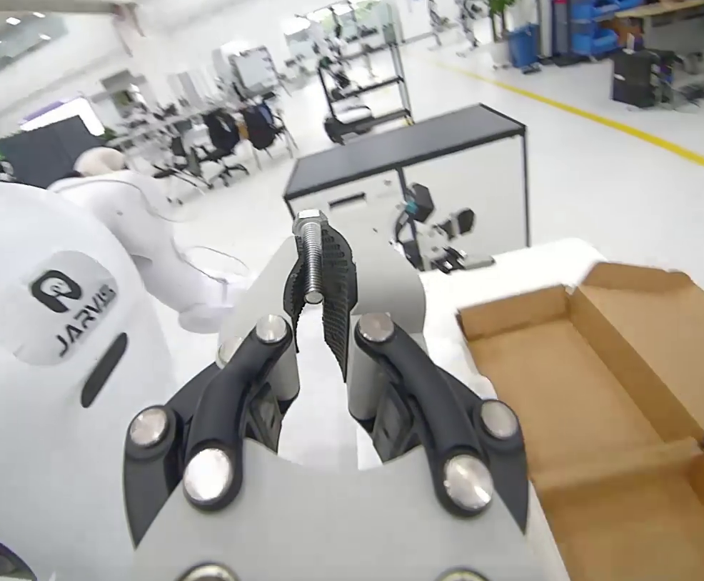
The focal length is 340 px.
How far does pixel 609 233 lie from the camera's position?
1820 mm

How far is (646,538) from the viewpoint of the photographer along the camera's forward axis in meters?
0.41

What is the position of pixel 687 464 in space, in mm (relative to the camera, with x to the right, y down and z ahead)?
(418, 221, 427)

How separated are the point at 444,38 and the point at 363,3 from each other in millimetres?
1509

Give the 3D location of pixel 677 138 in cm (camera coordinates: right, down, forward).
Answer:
(237.0, -107.3, 225.7)

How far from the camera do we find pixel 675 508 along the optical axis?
0.42 metres

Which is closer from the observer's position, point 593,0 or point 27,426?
point 27,426

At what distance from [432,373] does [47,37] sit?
7.55 m

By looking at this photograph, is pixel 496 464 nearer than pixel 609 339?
Yes

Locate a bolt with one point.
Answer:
(310, 259)

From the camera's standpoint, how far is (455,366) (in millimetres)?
675

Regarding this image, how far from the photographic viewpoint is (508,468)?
6.9cm

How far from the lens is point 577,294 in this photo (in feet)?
2.13

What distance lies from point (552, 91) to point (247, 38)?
5.13 meters

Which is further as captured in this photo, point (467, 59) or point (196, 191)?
point (467, 59)

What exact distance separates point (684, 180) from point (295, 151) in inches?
151.43

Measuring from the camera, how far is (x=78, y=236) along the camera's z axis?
293 millimetres

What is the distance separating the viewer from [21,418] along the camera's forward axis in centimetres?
22.8
